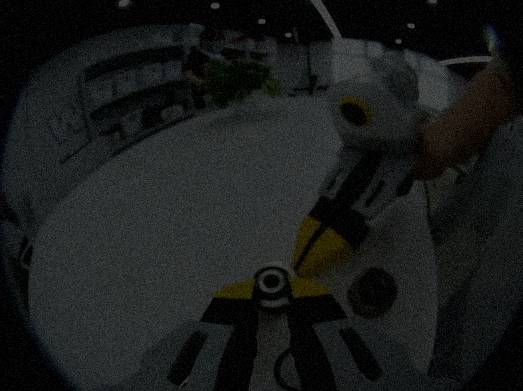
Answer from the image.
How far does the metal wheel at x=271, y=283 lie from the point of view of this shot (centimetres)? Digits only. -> 12.4
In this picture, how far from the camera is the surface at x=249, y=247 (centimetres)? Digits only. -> 17.3
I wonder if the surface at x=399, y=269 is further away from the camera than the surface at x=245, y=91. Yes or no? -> no
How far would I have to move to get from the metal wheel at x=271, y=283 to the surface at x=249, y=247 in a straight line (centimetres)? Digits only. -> 5.7
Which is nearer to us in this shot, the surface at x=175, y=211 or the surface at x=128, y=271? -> surface at x=128, y=271
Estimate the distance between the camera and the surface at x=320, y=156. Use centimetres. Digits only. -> 32.9
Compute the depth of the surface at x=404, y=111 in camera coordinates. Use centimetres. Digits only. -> 8.3
